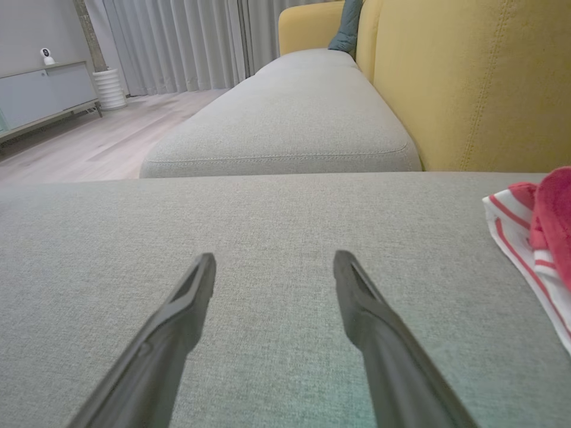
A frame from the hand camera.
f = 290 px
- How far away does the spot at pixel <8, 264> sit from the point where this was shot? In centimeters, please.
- 23 cm
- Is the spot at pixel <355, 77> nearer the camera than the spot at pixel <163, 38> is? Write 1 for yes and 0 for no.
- 1
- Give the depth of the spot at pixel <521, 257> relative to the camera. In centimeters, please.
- 19 cm
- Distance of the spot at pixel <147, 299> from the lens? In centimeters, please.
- 18 cm
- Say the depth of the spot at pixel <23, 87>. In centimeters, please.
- 206 cm
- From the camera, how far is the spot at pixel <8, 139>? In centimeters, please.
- 221 cm
